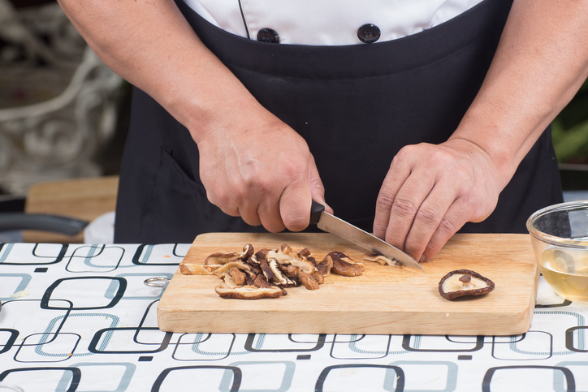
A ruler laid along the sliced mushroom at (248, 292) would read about 6.1 centimeters.
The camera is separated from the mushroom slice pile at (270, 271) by 84.1 centimeters.
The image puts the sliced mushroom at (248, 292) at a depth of 81.4 centimeters.
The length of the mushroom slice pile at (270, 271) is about 16.0 centimeters.
